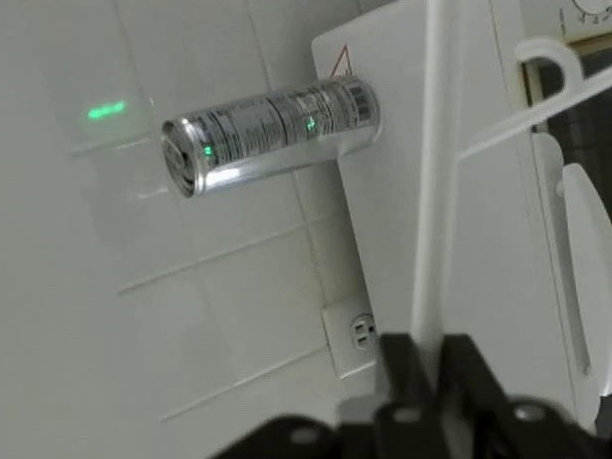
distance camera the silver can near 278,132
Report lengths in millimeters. 513 millimeters
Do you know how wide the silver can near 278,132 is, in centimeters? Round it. 6 centimeters
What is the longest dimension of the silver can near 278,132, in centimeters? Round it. 16 centimeters
